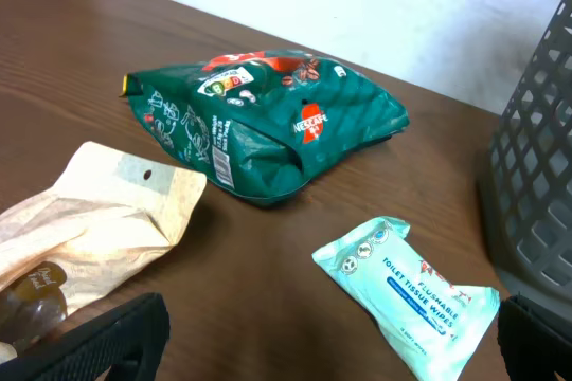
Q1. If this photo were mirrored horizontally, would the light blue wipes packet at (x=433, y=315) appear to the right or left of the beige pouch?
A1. left

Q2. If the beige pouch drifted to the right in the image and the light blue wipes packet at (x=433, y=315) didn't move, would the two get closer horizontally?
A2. yes

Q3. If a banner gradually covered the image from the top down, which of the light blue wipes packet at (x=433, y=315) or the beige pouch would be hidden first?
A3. the beige pouch

